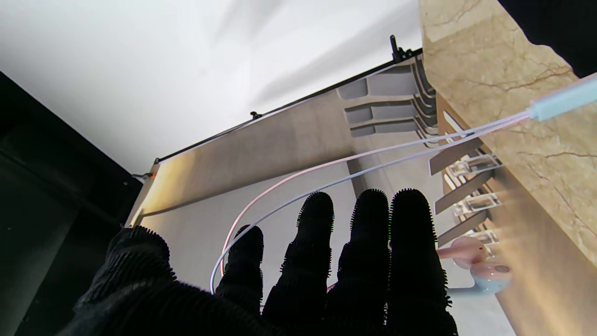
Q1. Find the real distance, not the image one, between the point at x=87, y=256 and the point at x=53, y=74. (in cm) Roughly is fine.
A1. 126 cm

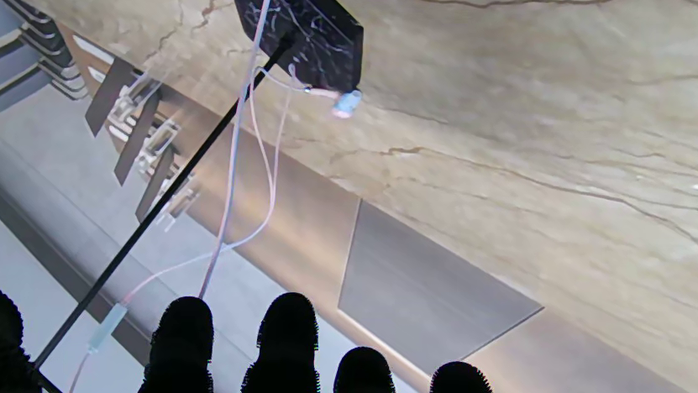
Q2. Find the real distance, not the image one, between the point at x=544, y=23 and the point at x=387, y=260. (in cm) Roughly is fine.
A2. 34 cm

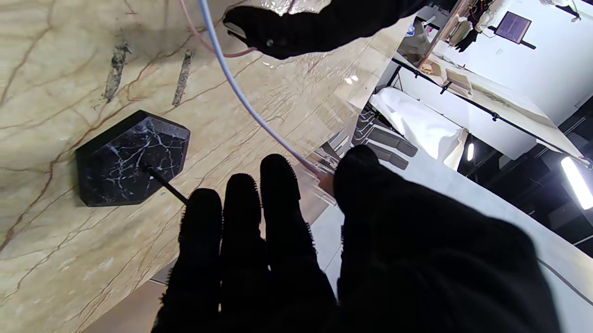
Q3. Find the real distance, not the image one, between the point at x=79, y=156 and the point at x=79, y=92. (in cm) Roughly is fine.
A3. 5 cm

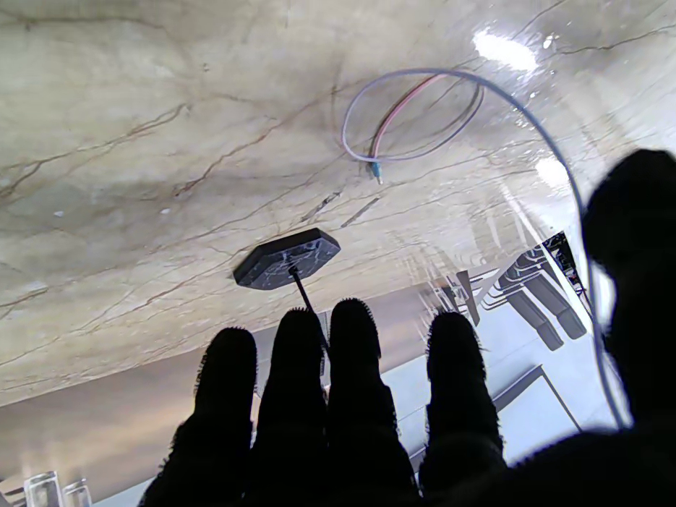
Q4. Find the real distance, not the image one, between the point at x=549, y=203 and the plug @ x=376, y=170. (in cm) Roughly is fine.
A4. 44 cm

